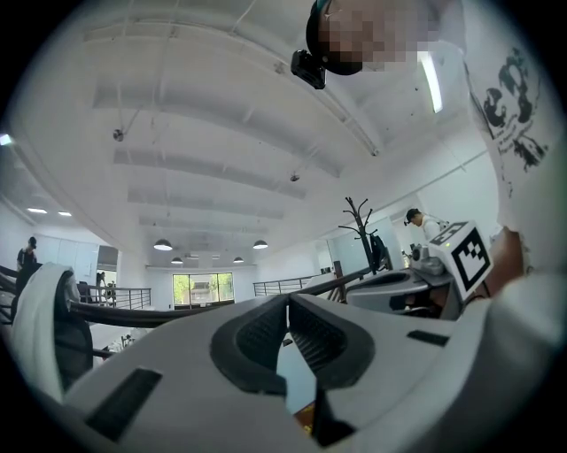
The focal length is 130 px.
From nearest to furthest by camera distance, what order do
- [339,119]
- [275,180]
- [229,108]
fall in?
[229,108] → [339,119] → [275,180]

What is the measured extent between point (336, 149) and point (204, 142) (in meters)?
2.97

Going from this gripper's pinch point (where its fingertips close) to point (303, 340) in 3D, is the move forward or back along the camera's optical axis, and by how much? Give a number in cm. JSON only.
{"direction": "back", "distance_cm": 2.9}

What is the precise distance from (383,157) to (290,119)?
2.55 m

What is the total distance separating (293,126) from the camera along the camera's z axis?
223.9cm

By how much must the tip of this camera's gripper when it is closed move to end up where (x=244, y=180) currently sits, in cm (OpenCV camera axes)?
(-111.4, -130.1, 330.4)

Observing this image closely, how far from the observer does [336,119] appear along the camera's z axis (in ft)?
6.72

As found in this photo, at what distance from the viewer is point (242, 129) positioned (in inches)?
83.43

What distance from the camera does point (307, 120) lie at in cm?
213.1

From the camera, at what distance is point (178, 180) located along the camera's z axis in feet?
9.63

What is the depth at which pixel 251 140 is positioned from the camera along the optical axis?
2.46m

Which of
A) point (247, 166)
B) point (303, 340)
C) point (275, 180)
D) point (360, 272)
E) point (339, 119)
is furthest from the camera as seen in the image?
point (275, 180)

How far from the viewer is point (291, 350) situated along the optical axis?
503 millimetres

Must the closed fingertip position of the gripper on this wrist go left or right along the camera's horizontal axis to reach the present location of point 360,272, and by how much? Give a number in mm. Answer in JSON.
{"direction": "right", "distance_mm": 868}

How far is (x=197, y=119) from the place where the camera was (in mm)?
1724

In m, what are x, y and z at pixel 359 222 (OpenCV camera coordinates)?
(0.679, -0.041, 1.132)

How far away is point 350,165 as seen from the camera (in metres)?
3.36

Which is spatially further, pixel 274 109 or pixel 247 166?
pixel 247 166

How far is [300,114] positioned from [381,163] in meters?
2.40

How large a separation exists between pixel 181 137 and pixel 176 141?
145mm

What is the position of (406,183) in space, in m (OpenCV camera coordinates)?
(2.907, -1.046, 2.471)

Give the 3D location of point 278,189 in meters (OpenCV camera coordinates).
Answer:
(-0.198, -1.146, 4.008)

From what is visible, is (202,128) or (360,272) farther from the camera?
(202,128)

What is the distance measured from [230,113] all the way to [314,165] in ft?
7.36

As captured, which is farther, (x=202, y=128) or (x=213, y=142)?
(x=213, y=142)

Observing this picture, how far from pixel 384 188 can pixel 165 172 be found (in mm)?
5565

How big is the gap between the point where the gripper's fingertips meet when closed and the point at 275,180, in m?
3.92
